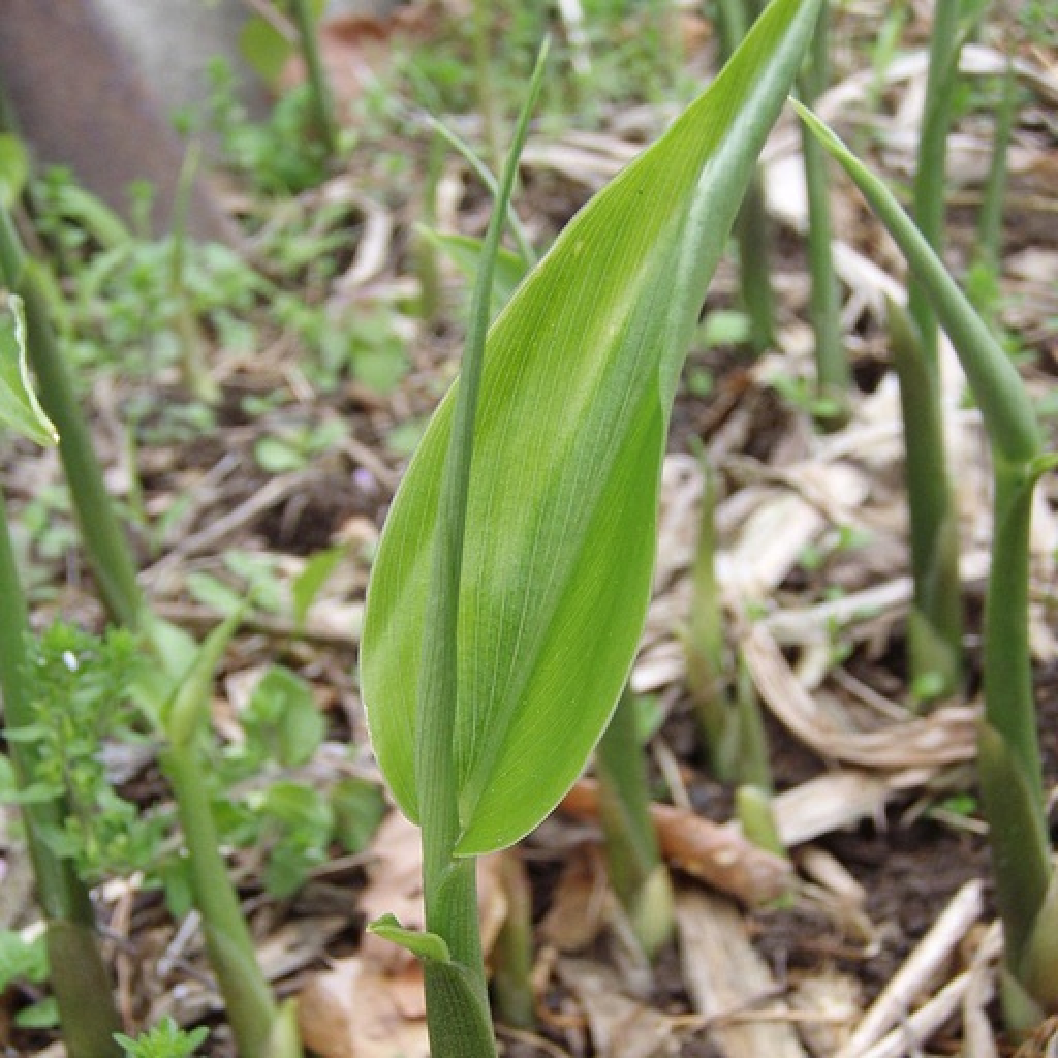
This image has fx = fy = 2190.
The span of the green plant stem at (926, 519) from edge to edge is 14 mm.
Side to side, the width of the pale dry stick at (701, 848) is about 16 mm.
